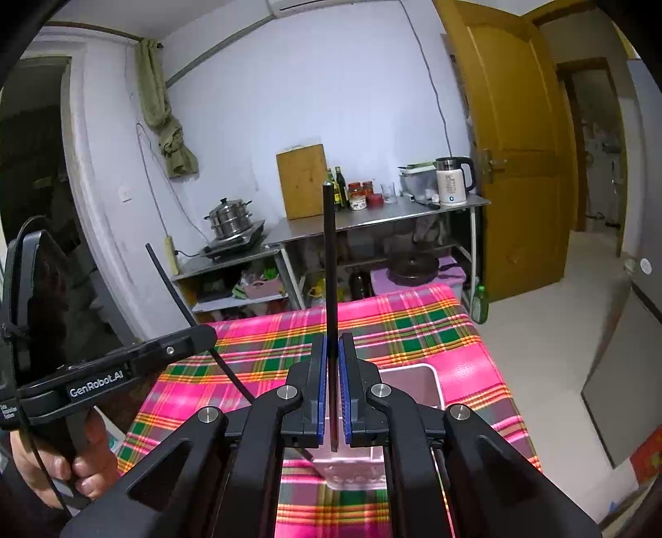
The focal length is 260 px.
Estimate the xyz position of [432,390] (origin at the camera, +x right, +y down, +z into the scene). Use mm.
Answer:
(116, 126, 250)

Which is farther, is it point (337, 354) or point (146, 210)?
point (146, 210)

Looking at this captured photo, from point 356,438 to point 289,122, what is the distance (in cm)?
168.5

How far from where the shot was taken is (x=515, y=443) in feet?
0.719

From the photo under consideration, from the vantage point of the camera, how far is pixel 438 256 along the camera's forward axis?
4.895 feet

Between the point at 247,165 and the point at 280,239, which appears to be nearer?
the point at 280,239

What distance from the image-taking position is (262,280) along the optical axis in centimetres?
134.8

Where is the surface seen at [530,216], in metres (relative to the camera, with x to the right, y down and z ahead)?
(1.236, -0.382, 1.172)

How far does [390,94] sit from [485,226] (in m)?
0.994

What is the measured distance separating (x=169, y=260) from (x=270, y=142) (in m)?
0.968

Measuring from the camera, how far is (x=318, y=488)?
0.838 feet

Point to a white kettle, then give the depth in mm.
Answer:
(451, 182), 1062 mm

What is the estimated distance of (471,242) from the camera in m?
1.231

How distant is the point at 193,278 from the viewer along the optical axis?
1.474m

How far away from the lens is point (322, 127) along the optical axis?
1.383 metres

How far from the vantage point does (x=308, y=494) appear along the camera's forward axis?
248mm

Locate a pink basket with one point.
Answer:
[430, 385]

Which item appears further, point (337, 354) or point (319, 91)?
point (319, 91)

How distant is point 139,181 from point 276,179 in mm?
891
